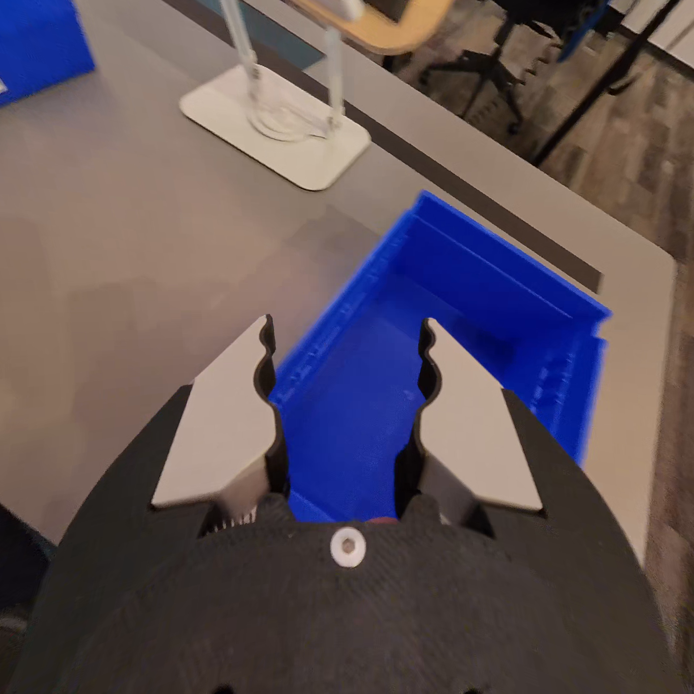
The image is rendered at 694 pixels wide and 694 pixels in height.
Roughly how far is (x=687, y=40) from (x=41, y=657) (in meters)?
4.856

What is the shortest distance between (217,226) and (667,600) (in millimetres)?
1704

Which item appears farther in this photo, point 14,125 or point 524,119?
point 524,119

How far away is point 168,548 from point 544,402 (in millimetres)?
304

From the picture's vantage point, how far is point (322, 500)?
0.844ft

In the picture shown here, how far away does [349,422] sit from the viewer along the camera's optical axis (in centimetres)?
28.5

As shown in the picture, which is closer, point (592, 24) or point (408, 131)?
point (408, 131)

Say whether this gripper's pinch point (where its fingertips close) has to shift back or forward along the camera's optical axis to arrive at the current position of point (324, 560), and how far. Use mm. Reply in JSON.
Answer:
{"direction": "back", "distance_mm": 104}

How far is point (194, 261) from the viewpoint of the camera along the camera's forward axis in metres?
0.315

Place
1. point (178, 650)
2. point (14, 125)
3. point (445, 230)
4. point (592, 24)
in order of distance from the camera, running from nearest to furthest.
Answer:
1. point (178, 650)
2. point (445, 230)
3. point (14, 125)
4. point (592, 24)

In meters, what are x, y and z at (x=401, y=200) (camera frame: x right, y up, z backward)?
(0.077, 0.209, -0.414)

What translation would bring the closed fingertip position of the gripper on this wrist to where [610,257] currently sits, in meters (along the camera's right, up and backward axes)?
(0.419, 0.128, -0.312)

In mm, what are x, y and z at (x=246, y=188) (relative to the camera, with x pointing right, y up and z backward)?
(-126, 199, -366)

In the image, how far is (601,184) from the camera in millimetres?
1819

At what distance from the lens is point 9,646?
5.87 inches

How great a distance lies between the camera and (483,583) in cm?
4.6

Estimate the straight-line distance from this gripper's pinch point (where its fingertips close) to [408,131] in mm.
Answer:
475

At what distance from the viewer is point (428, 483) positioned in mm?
71

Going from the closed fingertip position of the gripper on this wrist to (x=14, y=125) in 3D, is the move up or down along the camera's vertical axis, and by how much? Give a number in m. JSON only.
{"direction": "up", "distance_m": 0.234}

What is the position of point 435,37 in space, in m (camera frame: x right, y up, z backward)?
(0.610, 2.145, -2.017)

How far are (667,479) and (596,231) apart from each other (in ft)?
4.249

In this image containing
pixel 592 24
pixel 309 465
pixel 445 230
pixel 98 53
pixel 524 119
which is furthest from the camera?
pixel 524 119

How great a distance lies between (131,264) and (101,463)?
0.628 feet

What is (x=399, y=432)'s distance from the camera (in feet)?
0.960

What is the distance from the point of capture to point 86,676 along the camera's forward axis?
37 mm

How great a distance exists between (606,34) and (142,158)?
4.394 meters

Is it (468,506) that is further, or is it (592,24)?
(592,24)
